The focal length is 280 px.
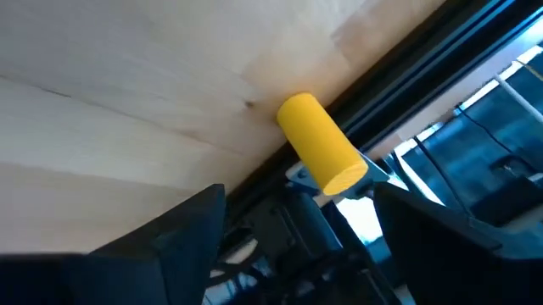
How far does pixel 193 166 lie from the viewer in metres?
0.189

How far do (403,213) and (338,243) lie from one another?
0.129 m

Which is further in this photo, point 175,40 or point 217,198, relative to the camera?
point 175,40

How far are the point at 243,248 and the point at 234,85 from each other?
0.620 feet

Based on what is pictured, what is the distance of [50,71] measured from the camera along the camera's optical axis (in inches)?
4.24

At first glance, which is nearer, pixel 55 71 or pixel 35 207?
pixel 55 71

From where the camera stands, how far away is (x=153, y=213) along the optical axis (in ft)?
0.693

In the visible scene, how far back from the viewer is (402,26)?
17.5cm

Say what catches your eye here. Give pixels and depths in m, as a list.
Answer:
- black frame rail [399, 59]: 0.192 m
- yellow cylinder block [321, 143]: 0.166 m

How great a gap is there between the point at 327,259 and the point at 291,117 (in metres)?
0.104

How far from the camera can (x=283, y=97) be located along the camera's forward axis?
17.7cm

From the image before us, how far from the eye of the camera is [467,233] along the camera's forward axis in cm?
6.5

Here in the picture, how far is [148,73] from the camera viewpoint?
0.412ft

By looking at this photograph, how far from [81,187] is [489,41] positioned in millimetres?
296

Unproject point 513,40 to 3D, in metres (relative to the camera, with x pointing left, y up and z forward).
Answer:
(-0.191, 0.087, 0.214)

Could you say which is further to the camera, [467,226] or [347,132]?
[347,132]

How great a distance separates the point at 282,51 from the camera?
5.86 inches

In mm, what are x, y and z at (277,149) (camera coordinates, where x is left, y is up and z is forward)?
(-5, 2, 218)
